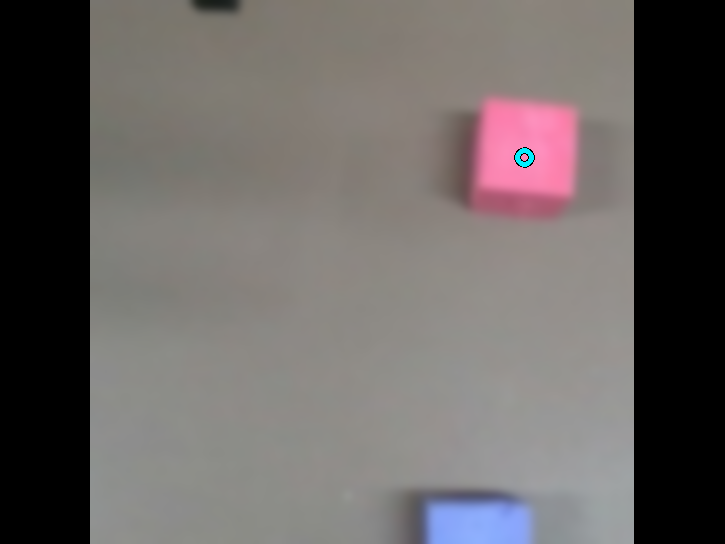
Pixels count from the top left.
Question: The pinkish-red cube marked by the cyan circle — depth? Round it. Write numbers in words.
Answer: twenty-three inches

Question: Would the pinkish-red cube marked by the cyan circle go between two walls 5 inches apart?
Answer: yep

